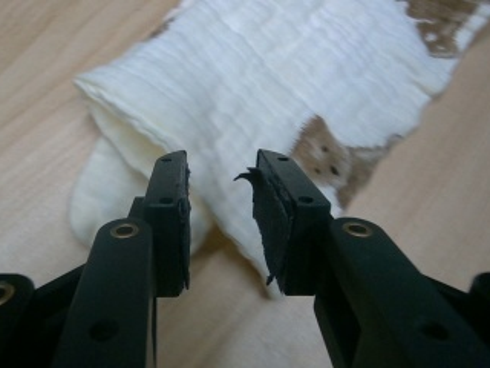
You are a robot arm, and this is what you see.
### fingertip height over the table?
34mm

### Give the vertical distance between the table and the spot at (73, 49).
0mm

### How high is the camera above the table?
136mm

